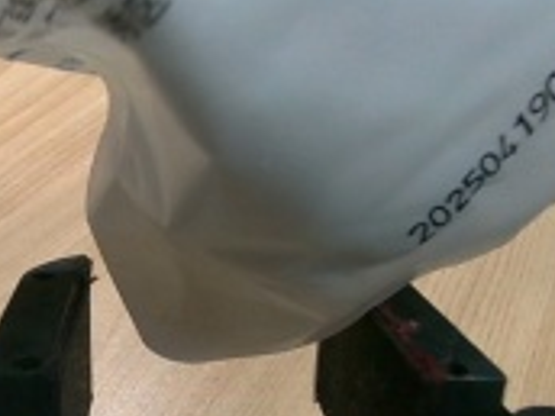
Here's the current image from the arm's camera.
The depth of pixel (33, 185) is 23 centimeters.
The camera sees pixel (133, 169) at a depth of 7 centimeters.
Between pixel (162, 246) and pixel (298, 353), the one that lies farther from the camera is pixel (298, 353).
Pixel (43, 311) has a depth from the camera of 8 centimeters.
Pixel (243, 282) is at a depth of 7 centimeters.
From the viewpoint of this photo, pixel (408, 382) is 8 centimeters away.
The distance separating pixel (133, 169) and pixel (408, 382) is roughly 4 centimeters.
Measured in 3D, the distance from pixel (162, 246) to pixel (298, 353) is 12 centimeters.
